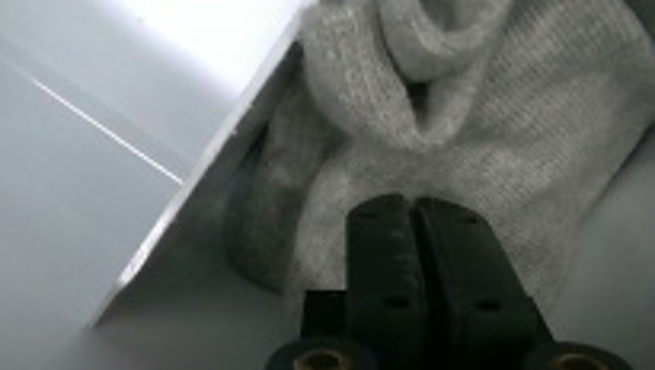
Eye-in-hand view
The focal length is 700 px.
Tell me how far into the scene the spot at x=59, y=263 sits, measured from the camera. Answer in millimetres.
~92 mm
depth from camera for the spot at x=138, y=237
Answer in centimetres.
~11.2 cm
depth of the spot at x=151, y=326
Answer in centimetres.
~9.3 cm
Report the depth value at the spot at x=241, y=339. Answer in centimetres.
~9.6 cm
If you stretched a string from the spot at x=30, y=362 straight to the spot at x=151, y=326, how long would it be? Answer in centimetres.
~2.1 cm
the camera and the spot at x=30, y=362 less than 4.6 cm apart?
no
